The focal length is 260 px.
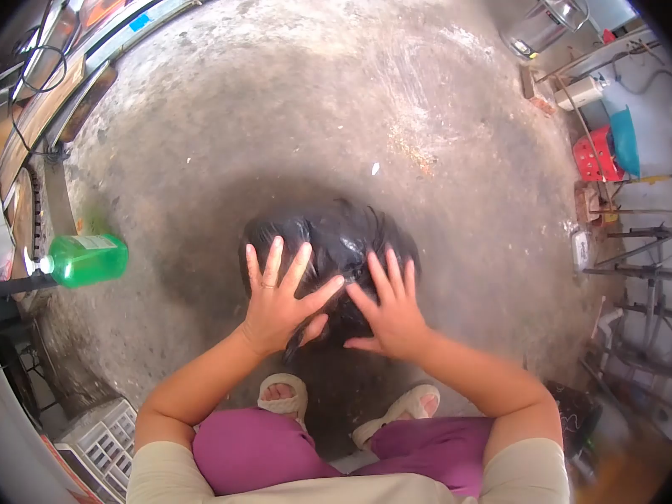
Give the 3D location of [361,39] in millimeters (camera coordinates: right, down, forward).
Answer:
(71, -565, 512)

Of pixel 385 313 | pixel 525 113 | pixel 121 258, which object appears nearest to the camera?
pixel 385 313

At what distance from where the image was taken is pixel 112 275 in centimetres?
47.5

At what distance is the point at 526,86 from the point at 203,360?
1.072 metres

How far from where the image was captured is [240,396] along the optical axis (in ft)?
1.730

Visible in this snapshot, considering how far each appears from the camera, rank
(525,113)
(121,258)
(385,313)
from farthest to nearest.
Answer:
(525,113) → (121,258) → (385,313)

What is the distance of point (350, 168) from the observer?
0.522 m

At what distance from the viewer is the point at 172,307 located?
50.4cm

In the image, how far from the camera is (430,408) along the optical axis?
20.67 inches

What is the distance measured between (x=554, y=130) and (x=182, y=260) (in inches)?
45.67

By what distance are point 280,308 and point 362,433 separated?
0.475 m

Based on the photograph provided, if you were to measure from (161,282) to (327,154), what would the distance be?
469 millimetres

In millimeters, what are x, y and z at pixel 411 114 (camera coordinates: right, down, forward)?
(177, -325, 530)

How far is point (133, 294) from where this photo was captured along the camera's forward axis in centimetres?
49.0

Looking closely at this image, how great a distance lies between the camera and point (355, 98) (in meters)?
0.515

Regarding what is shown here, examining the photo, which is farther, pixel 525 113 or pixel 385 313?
pixel 525 113

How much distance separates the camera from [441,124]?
53.7cm

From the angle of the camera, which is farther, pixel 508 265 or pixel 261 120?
pixel 508 265

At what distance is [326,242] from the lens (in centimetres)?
29.7

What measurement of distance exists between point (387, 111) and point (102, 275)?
2.674 feet

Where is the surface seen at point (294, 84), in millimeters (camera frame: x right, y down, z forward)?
(-93, -388, 503)

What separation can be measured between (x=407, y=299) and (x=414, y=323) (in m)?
0.036

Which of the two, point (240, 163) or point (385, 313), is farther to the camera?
point (240, 163)
